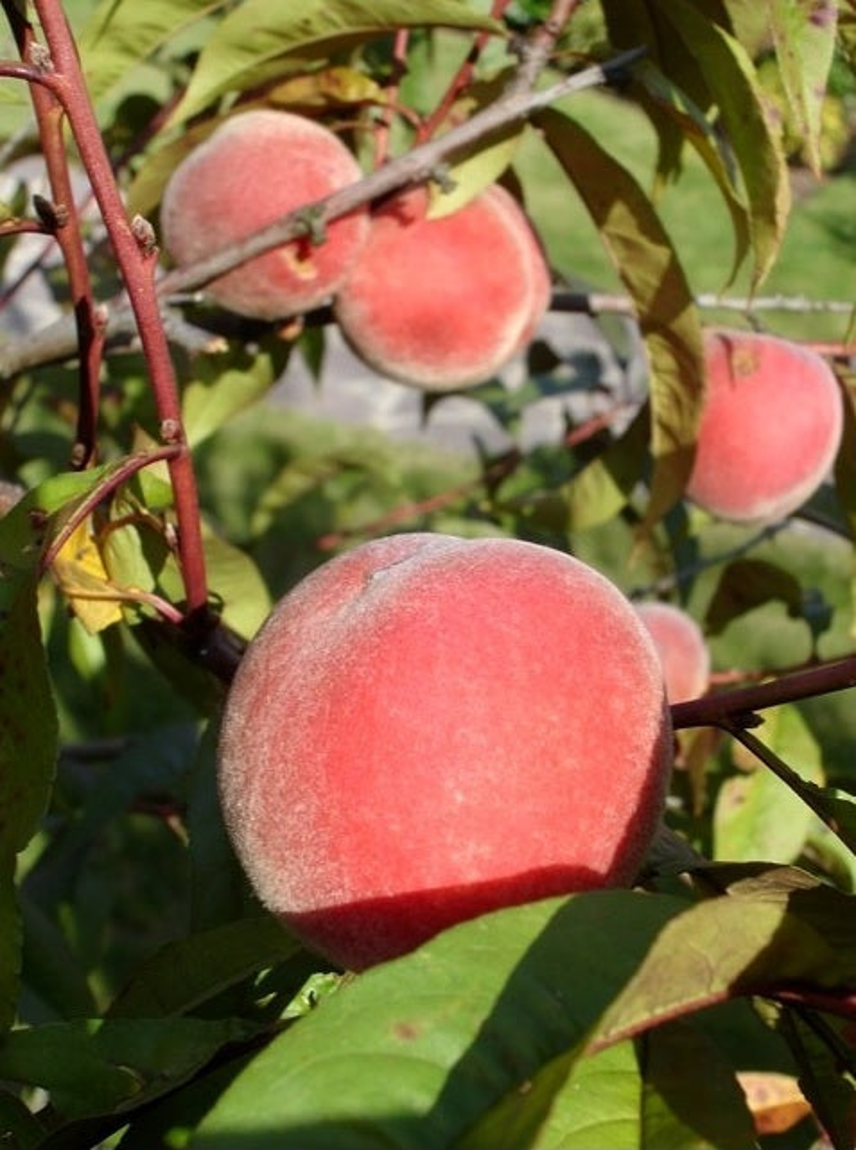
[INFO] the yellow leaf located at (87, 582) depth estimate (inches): 18.9
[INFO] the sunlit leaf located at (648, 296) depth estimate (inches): 23.3
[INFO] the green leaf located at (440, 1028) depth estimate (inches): 13.7
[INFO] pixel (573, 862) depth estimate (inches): 15.5
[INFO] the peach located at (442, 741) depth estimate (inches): 15.3
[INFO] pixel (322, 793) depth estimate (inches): 15.4
